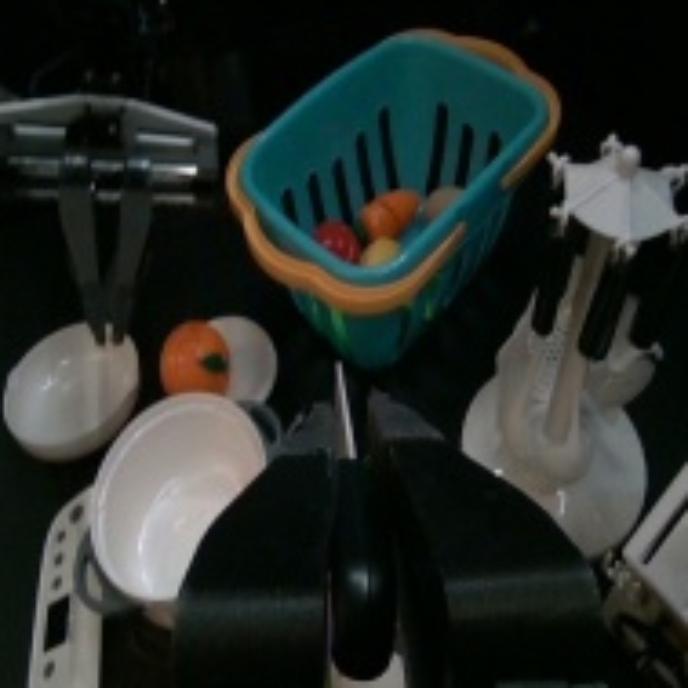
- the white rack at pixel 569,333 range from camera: 35.8 cm
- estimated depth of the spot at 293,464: 10.7 cm
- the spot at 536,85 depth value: 50.4 cm
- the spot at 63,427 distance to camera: 51.9 cm
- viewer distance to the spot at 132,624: 39.1 cm
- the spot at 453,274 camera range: 50.4 cm
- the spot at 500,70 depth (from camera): 51.9 cm
